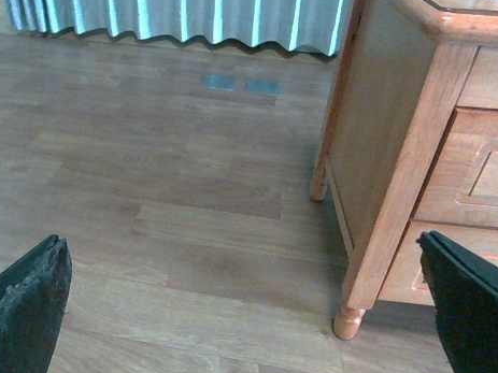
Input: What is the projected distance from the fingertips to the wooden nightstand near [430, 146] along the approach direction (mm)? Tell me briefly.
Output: Approx. 330 mm.
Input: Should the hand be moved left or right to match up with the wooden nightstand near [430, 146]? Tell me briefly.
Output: Right, I think.
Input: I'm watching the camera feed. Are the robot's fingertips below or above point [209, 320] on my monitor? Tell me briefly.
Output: In the camera image, the robot's fingertips are above point [209, 320].
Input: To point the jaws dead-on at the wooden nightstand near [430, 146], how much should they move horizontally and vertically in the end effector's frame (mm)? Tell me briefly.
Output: It's 242 mm to the right and 145 mm down.
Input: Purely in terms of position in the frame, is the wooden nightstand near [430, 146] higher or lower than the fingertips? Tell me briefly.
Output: In the frame, the wooden nightstand near [430, 146] appears higher than the fingertips.
